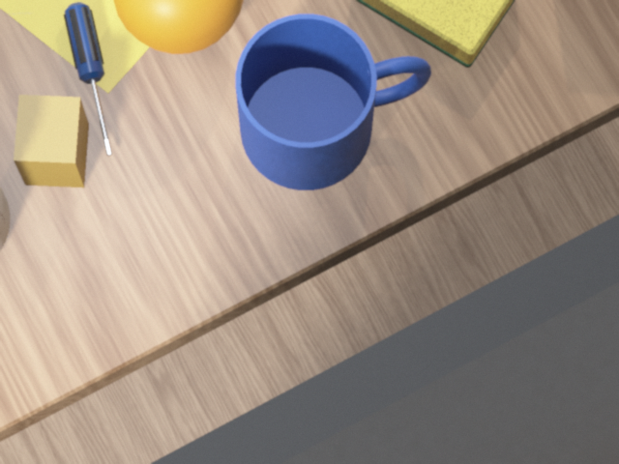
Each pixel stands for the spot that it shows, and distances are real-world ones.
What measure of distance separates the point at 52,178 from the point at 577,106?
0.328 metres

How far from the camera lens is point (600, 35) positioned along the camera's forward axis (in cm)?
130.3

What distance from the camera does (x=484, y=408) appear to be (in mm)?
808

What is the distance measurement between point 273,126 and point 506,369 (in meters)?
0.565

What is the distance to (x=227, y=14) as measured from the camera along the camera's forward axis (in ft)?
4.107

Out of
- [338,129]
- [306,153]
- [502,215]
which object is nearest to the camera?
[306,153]

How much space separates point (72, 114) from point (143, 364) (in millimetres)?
161

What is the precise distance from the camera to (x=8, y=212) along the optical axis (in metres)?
1.260

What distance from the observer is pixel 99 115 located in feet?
4.192

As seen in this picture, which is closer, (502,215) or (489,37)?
(489,37)

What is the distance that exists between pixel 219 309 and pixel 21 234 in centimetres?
13.0

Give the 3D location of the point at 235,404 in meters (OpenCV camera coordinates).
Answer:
(-0.066, 0.155, 1.857)

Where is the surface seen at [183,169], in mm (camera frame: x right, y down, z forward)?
(-78, -39, 1280)

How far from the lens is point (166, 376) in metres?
1.864

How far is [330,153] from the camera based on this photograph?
121.0cm

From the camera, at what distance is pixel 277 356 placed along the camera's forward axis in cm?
186.9

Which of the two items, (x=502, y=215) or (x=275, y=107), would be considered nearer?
(x=275, y=107)

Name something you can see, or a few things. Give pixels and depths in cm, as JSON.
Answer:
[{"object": "block", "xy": [51, 141], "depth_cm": 123.0}]
